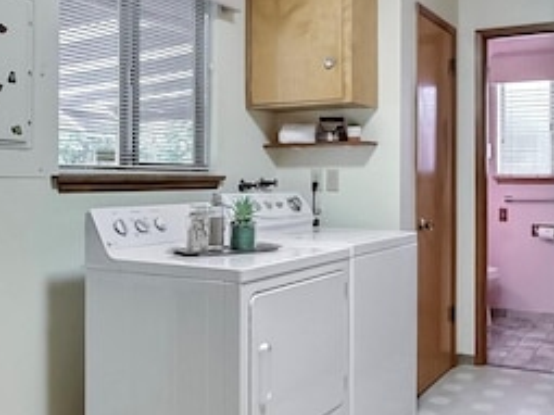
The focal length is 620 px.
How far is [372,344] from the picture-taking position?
2565 mm

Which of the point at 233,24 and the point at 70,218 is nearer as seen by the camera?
the point at 70,218

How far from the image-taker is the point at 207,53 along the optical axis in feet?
10.2

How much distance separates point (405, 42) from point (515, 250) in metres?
3.21

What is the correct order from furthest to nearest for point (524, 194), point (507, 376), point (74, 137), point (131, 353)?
point (524, 194) → point (507, 376) → point (74, 137) → point (131, 353)

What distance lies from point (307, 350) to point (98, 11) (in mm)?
1567

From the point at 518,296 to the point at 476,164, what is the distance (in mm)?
2286

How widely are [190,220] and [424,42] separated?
6.35ft

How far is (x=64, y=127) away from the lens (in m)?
2.41

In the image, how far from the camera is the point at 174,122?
2946 millimetres

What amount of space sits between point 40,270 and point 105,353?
1.31 ft

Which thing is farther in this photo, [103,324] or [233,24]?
[233,24]

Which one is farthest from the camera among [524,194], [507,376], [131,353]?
[524,194]

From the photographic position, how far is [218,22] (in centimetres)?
311

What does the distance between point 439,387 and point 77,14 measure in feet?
8.98

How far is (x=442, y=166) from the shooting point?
3781 mm

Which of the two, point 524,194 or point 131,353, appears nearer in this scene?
point 131,353

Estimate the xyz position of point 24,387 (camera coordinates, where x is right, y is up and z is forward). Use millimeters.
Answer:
(-840, -606, 2256)

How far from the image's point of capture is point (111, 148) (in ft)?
8.62

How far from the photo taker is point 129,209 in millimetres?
2264

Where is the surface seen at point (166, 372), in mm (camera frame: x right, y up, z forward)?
(-330, -506, 1996)

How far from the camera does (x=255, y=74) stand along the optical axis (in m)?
3.24

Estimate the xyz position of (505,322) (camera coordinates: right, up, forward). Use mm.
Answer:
(2098, -1043, 5475)
